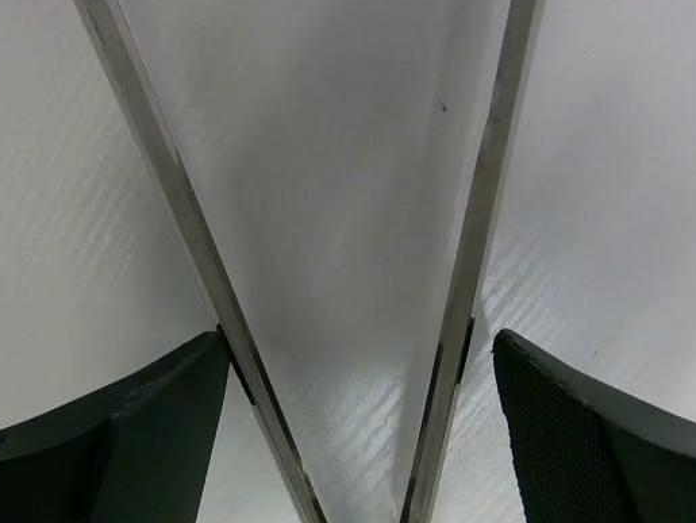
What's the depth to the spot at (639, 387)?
Approx. 16.2 cm

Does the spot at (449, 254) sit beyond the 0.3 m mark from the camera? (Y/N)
N

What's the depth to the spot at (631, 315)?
Approx. 15.6 cm

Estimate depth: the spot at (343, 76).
Approx. 13.7 cm

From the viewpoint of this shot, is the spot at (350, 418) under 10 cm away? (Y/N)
N

